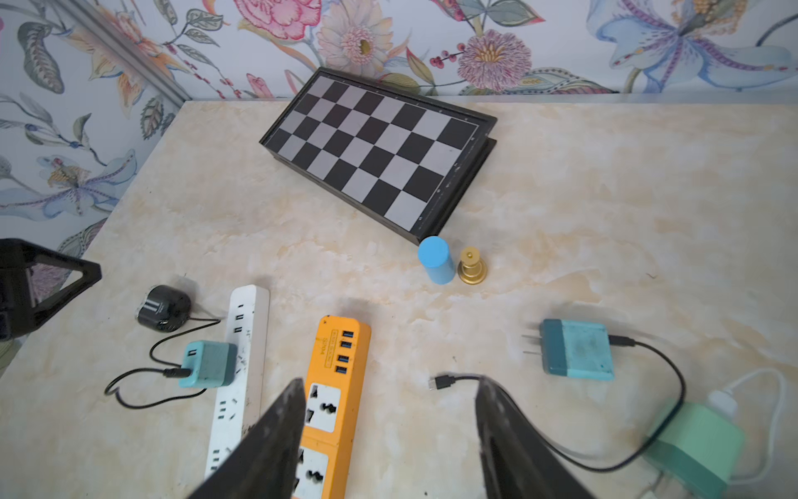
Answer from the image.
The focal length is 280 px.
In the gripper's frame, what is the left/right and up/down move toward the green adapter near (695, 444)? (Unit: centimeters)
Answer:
right by 18.8 cm, then down by 9.5 cm
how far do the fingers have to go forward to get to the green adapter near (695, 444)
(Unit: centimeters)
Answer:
approx. 4.0 cm
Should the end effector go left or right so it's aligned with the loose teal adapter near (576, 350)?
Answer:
right
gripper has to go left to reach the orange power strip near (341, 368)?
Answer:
yep
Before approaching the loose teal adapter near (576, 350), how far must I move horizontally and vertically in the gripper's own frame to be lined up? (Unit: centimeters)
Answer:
right by 14.7 cm, then down by 8.4 cm
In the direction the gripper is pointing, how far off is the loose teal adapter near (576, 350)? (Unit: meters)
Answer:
approx. 0.100 m
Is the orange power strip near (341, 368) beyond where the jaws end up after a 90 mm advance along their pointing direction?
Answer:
yep
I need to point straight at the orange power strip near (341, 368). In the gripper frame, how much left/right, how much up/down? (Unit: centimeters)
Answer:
left by 5.0 cm, then down by 14.1 cm
